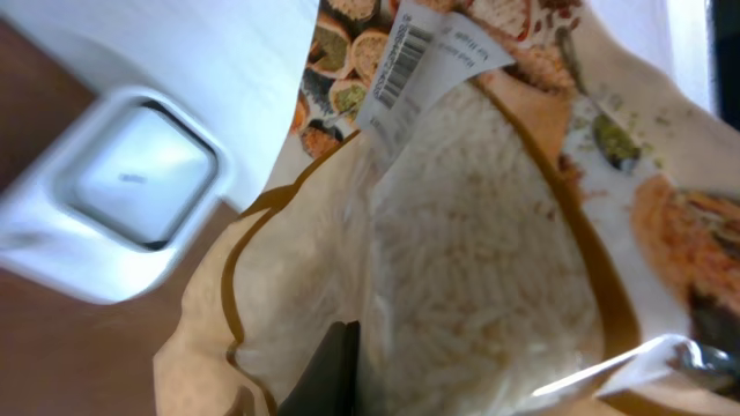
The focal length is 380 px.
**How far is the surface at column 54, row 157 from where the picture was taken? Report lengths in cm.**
About 20.7 centimetres.

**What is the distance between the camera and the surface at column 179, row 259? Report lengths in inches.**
The depth is 12.8 inches.

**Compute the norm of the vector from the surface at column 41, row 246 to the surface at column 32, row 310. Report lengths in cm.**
That's roughly 5.8 centimetres.

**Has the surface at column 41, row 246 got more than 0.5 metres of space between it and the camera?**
No

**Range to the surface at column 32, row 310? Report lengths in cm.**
Depth: 23.5 centimetres.

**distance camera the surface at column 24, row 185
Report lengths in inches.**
The camera is 7.7 inches from the surface at column 24, row 185.

